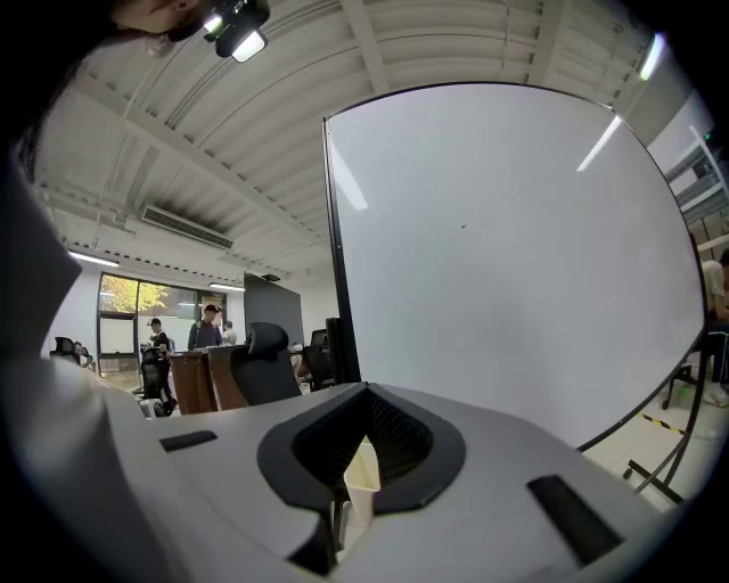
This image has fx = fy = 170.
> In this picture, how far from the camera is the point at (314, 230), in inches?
That's 111.2 inches.
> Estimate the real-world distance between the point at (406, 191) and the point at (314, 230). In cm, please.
Around 286.5 centimetres, point to point.
